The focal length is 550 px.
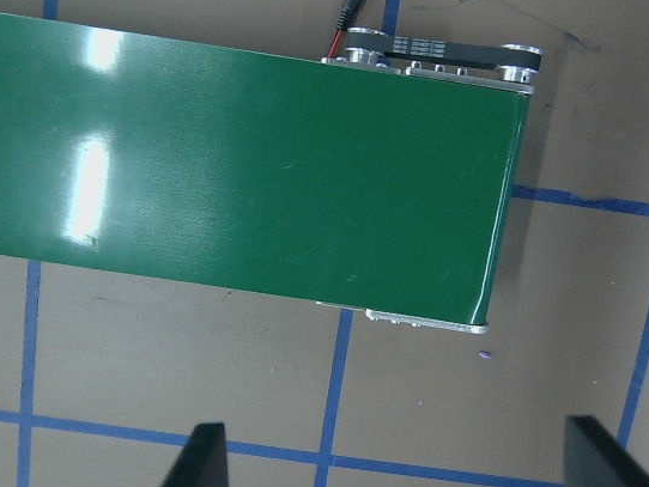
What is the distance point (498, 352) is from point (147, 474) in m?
0.304

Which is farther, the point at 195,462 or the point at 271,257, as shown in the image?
the point at 271,257

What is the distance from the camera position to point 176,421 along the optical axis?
46.0 centimetres

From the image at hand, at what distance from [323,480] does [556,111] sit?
1.134 ft

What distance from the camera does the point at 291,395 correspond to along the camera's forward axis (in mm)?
451

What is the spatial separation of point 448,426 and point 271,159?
26.3 centimetres

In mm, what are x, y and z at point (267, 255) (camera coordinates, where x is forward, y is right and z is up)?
(355, -36, -8)

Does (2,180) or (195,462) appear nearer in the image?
(195,462)

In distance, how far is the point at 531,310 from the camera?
42.7cm

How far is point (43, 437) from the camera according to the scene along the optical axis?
18.44 inches

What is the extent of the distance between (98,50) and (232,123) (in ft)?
0.300

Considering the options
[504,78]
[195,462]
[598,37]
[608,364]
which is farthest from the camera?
[608,364]

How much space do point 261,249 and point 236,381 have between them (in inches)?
5.75

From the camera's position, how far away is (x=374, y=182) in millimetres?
343

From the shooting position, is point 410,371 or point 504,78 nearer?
point 504,78

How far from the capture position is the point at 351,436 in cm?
45.5

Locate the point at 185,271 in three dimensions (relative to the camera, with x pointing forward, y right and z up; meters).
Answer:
(0.360, -0.089, -0.017)

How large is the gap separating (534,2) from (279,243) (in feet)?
0.817

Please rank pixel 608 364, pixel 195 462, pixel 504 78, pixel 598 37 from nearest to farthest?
pixel 195 462
pixel 504 78
pixel 598 37
pixel 608 364

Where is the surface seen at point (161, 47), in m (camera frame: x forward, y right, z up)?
(0.336, -0.099, 0.119)

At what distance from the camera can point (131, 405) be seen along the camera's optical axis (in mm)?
459

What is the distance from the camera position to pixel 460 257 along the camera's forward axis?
349 millimetres

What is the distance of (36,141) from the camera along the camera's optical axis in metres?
0.351
